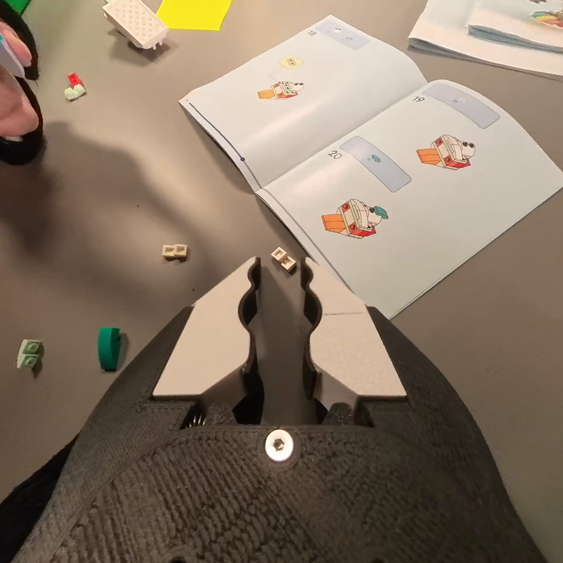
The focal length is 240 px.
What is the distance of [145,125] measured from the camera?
205 mm

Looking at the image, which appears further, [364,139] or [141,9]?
[141,9]

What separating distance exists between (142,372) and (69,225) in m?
0.175

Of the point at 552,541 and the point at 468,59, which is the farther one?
the point at 468,59

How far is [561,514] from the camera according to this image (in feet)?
0.357

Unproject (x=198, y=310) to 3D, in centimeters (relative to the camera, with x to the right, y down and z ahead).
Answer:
(-3.3, 1.1, 9.3)

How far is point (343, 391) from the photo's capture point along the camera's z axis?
0.214 feet

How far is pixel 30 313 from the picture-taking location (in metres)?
0.159

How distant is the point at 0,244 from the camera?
0.177 metres

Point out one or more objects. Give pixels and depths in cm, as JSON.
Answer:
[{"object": "open instruction booklet", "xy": [365, 158], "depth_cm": 16.6}, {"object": "white studded block", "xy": [135, 27], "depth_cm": 22.0}, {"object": "pale green plate", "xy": [30, 357], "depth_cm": 14.4}, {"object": "yellow sheet", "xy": [193, 13], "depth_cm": 24.8}]

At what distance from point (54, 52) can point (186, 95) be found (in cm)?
16.8

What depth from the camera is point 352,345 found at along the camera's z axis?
7.8cm

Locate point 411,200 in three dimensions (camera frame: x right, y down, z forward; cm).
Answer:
(8.6, -5.3, 15.5)

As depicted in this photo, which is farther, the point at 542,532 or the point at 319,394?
the point at 542,532

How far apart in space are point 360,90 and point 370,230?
127mm

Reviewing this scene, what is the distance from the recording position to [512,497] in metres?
0.112

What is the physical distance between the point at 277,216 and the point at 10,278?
195 millimetres

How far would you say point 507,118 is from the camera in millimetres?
164
